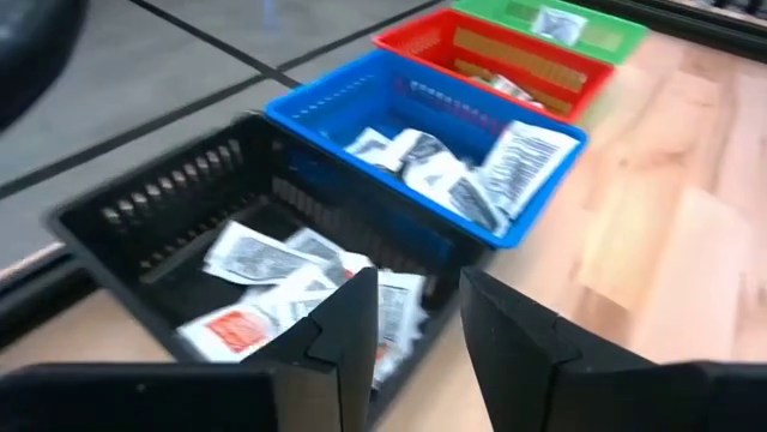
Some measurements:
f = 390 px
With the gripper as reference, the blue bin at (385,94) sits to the left.
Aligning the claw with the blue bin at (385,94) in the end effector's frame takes 1 cm to the left and 4 cm up.
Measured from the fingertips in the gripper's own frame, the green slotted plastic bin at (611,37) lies 21 cm to the right, 9 cm up and 31 cm forward.
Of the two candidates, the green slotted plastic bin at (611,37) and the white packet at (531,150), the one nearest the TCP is the white packet.
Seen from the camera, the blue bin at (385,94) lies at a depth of 29 cm.
